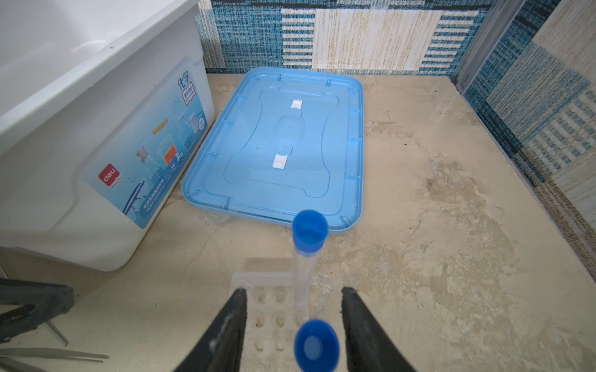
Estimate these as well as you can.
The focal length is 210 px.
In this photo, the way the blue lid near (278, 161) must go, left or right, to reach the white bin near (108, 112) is left.
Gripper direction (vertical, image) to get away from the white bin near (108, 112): down.
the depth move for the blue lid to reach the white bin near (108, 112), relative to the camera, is closer
